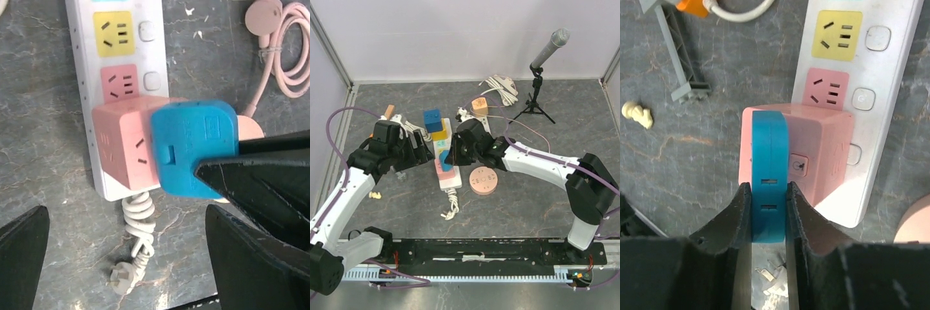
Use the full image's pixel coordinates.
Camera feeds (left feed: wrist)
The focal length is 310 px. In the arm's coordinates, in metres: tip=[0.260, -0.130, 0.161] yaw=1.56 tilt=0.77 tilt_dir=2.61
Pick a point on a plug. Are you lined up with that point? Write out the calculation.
Plug: at (193, 146)
Where the gripper would land if lowered vertically: (53, 157)
Offset right in the image ~ 0.064 m
Offset up in the image ~ 0.022 m
Image right, in the arm's axes = (cos(yaw), sin(yaw)) = (cos(1.56), sin(1.56)) = (0.011, 1.000)
Image up, in the arm's axes = (-sin(yaw), cos(yaw)) = (-1.000, 0.011)
Move = offset right * image right + offset up * image up = 0.064 * (0.011, 1.000) + 0.022 * (-1.000, 0.011) = (-0.021, 0.064) m
Goal = tip + move = (0.260, -0.130) + (-0.021, 0.064) = (0.239, -0.066) m
Length of the move = sqrt((-0.021)**2 + 0.064**2) = 0.067 m
Lined up (within 0.02 m)? 0.067 >= 0.02, so no
